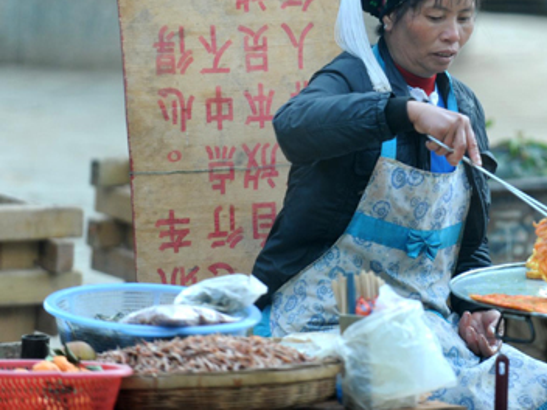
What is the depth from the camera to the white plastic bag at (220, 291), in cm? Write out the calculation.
Opposite edges: (176, 305), (267, 287)
Real span across the view ≈ 20.4 cm
Span in pixels = sqrt((267 - 176)^2 + (305 - 287)^2) = 93 px
Focal length ≈ 2490 px
Depth = focal length * real span / span in pixels = 2490 * 20.4 / 93 = 546.2 cm
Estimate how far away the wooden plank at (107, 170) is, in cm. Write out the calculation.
Opposite edges: (90, 172), (129, 172)
Real span across the view ≈ 16.3 cm
Span in pixels = 129 - 90 = 39 px
Depth = focal length * real span / span in pixels = 2490 * 16.3 / 39 = 1040.7 cm
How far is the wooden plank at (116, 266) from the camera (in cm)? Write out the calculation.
Opposite edges: (90, 264), (135, 264)
Real span across the view ≈ 18.2 cm
Span in pixels = 135 - 90 = 45 px
Depth = focal length * real span / span in pixels = 2490 * 18.2 / 45 = 1007.1 cm
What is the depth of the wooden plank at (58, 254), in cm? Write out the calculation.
Opposite edges: (38, 256), (74, 256)
Real span across the view ≈ 13.0 cm
Span in pixels = 74 - 38 = 36 px
Depth = focal length * real span / span in pixels = 2490 * 13.0 / 36 = 899.2 cm
